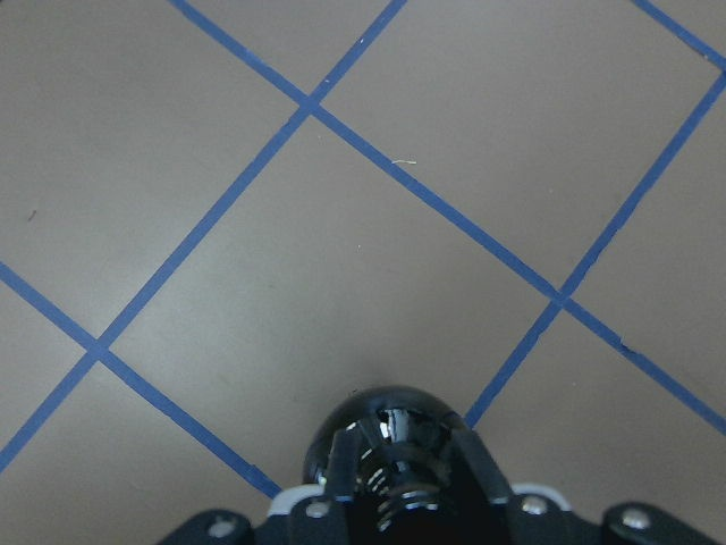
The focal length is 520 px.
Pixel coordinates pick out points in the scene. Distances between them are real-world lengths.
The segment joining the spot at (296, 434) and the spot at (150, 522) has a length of 11.6 cm.
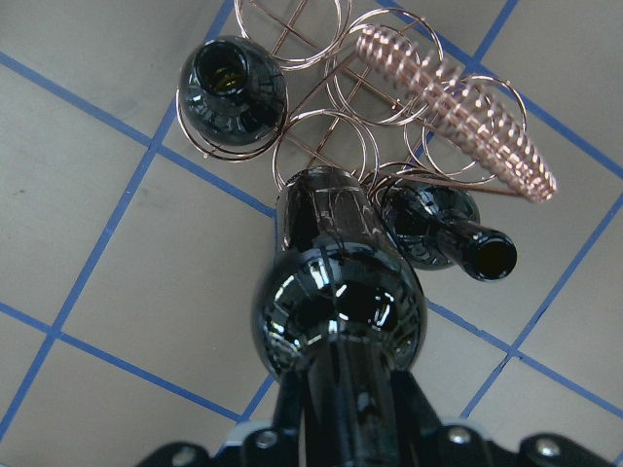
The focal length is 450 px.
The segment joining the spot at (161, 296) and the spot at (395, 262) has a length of 37.7 cm.
